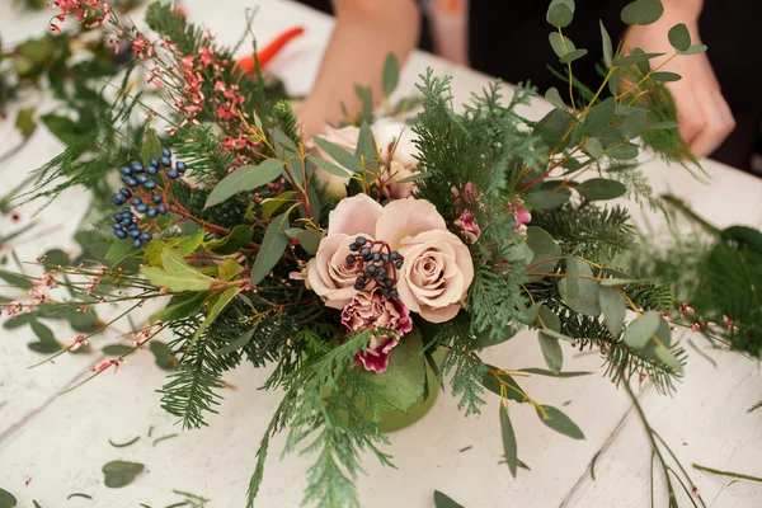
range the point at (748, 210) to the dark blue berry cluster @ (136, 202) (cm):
71.2
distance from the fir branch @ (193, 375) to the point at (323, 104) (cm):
44.7
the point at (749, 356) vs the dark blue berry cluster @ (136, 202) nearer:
dark blue berry cluster @ (136, 202)
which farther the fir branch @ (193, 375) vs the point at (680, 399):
point at (680, 399)
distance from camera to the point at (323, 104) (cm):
118.1
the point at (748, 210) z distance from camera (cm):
115.7
